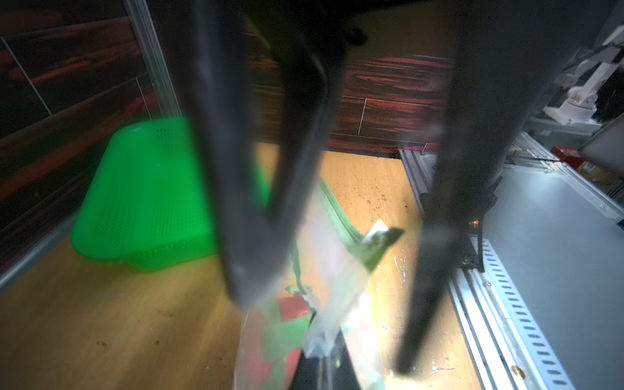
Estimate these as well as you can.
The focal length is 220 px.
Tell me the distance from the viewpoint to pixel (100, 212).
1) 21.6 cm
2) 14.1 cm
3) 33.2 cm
3
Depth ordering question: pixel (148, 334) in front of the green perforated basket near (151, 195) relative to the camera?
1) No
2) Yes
2
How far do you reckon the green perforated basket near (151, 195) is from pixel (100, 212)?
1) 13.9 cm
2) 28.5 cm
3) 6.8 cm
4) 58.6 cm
1
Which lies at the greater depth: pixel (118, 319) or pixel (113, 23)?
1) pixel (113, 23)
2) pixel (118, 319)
1
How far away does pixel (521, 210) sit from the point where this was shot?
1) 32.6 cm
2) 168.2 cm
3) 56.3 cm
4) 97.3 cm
3
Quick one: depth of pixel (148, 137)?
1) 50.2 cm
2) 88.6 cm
1
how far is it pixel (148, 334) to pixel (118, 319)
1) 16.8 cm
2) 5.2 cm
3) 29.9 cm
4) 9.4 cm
2
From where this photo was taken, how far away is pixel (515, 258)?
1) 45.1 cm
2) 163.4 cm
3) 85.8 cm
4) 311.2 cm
1
